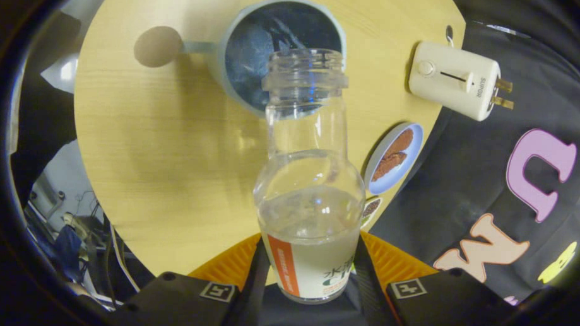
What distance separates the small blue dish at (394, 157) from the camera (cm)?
41.4
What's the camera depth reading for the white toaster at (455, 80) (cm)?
22.4
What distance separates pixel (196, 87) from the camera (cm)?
18.4
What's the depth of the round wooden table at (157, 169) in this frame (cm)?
21.5
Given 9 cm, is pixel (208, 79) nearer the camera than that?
No.
